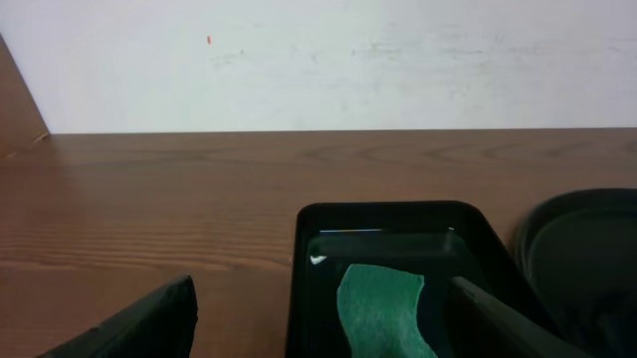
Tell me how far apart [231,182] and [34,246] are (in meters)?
0.227

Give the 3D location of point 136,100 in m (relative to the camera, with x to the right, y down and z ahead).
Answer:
(-0.332, -0.142, 0.577)

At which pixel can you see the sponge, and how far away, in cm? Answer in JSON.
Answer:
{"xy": [383, 308], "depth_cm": 24.3}

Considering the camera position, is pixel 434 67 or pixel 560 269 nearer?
pixel 560 269

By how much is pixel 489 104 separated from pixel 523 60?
0.085 meters

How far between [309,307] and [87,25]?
561mm

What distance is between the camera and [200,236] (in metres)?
0.361

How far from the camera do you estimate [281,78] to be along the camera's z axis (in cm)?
55.3

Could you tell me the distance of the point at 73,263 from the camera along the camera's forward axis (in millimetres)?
329

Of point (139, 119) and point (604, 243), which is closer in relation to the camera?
point (604, 243)

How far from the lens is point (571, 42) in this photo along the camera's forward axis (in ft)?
1.706

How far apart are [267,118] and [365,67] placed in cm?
19.7

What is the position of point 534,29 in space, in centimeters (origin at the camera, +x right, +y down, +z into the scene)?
(34.1, -24.0, 51.0)

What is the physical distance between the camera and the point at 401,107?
1.899ft

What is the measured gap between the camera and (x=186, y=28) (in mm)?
513

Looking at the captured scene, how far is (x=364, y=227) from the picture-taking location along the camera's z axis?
0.348 metres

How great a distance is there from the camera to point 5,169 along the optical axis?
19.65 inches

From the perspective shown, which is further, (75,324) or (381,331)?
(75,324)
